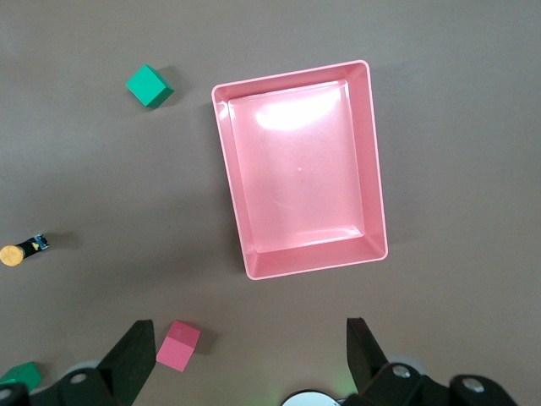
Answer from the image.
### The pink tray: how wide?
24.5 centimetres

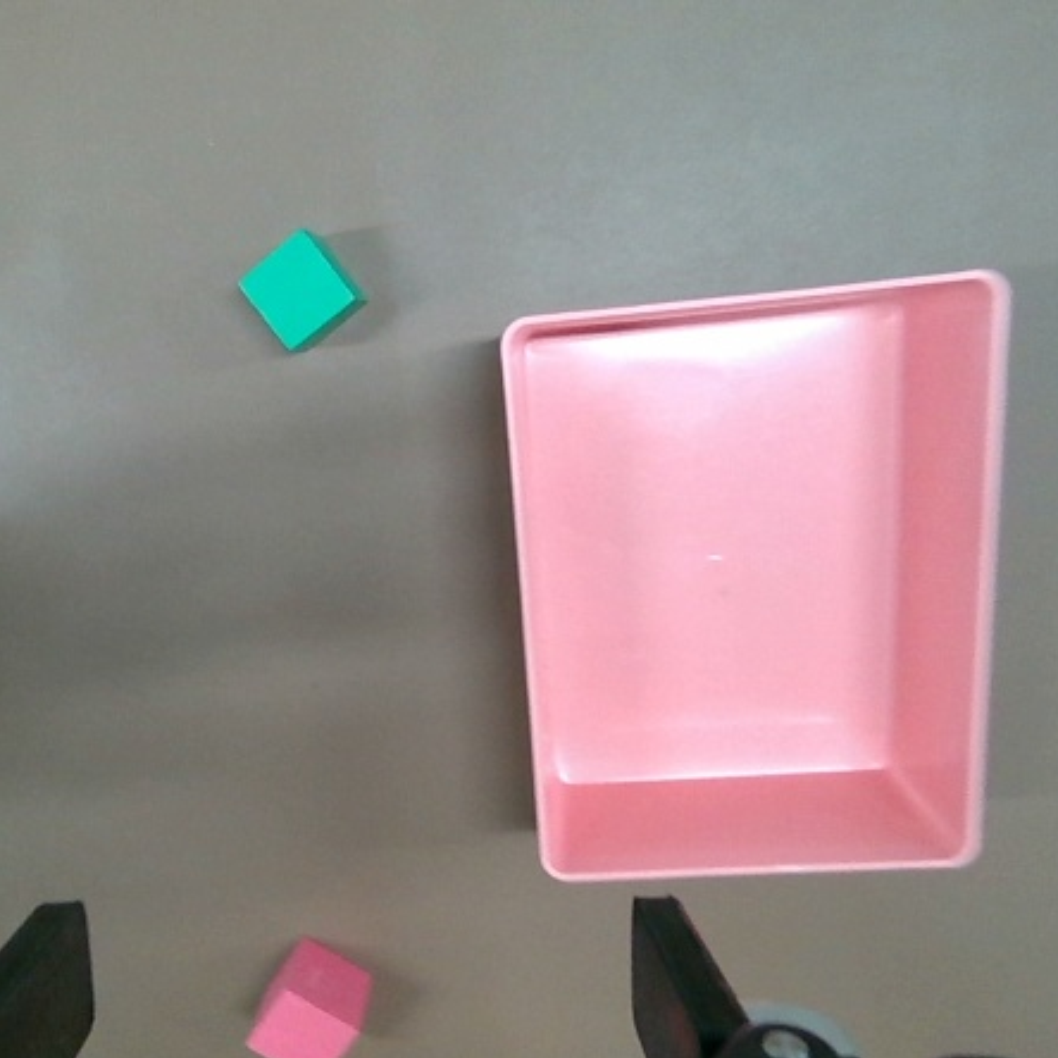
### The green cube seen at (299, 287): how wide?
5.1 centimetres

